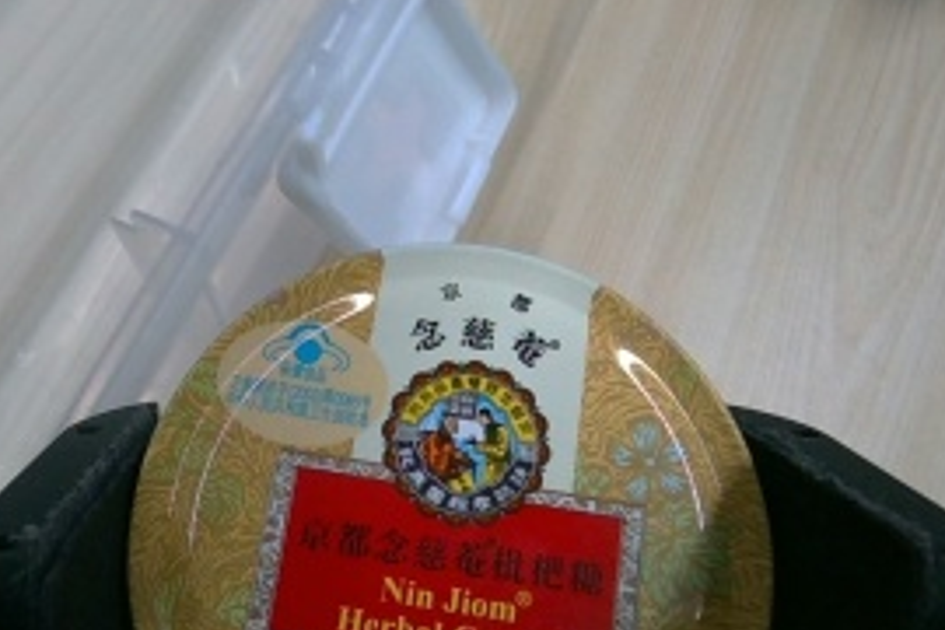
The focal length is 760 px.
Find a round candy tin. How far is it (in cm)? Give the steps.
Position in the image: (453, 533)
Endpoints: (134, 533), (764, 533)
Size in the image = 764 - 134 = 630 px
Actual size ~ 6.5 cm
Depth = focal length * actual size / size in the image = 760 * 6.5 / 630 = 7.8 cm
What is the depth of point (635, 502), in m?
0.078
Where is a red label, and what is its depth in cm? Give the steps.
Position in the image: (484, 596)
Endpoints: (280, 550), (619, 602)
Size in the image = sqrt((619 - 280)**2 + (602 - 550)**2) = 343 px
Actual size ~ 3.5 cm
Depth = focal length * actual size / size in the image = 760 * 3.5 / 343 = 7.8 cm
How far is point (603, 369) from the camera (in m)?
0.081
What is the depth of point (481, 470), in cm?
7.9
